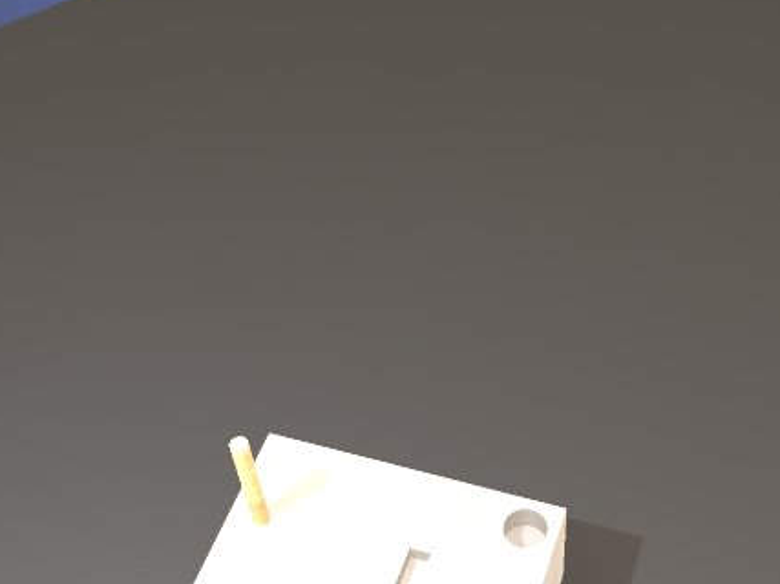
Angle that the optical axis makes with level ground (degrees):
49
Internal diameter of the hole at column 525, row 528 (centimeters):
2
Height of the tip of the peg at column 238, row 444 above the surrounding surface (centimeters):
6
